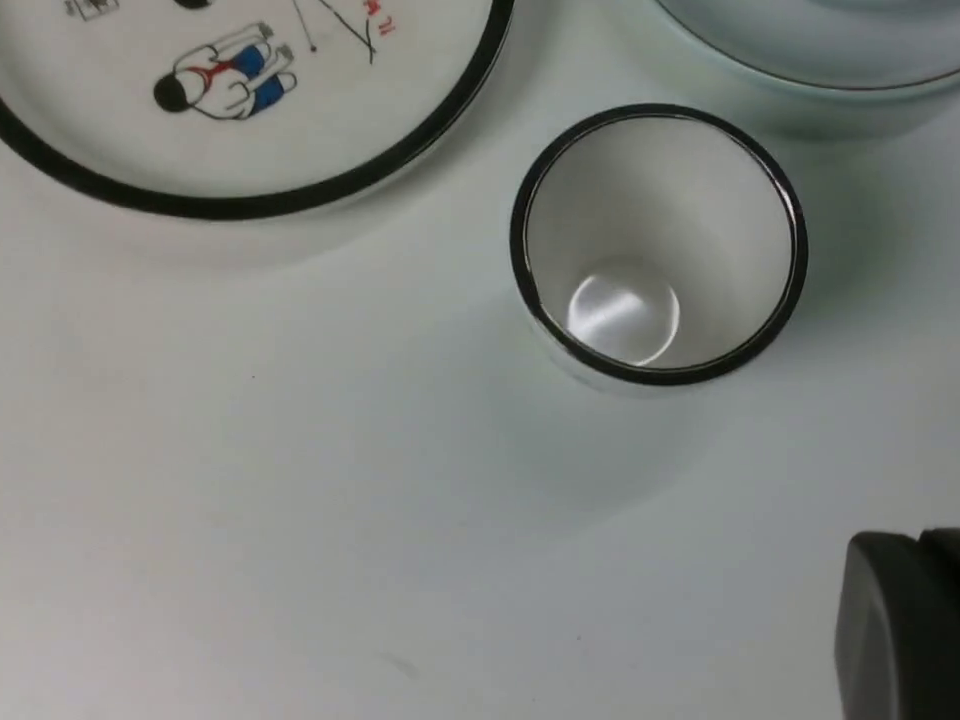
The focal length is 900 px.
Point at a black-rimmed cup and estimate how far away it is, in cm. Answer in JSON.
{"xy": [658, 233], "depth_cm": 27.7}
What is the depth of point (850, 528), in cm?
29.8
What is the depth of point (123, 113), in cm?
30.3
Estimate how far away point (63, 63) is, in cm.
30.5
